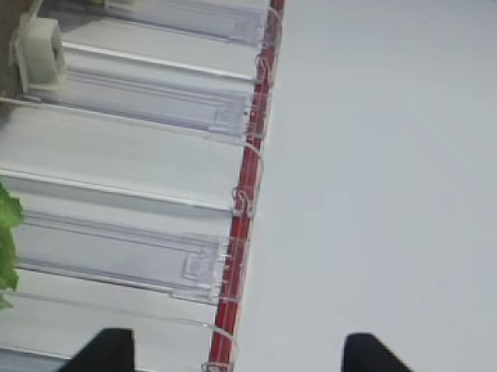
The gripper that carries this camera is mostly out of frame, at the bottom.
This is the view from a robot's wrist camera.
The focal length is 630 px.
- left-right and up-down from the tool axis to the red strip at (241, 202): left 1mm, then down 49mm
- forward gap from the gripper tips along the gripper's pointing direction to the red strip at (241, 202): 240mm
